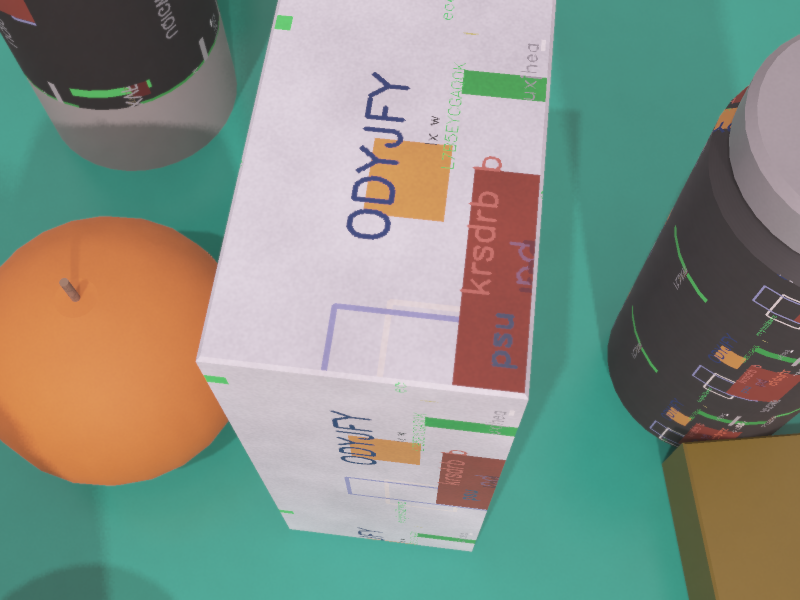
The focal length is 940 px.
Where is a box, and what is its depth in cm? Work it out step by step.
Position in the image: (385, 262)
Opposite edges: (220, 255), (536, 277)
Span in pixels = √((536 − 220)² + (277 − 255)²) = 317 px
Real span ≈ 6.0 cm
Distance = focal length × real span ÷ span in pixels = 940 × 6.0 ÷ 317 = 17.8 cm
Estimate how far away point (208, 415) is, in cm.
27.9
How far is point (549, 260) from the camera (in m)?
0.353
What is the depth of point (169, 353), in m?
0.264
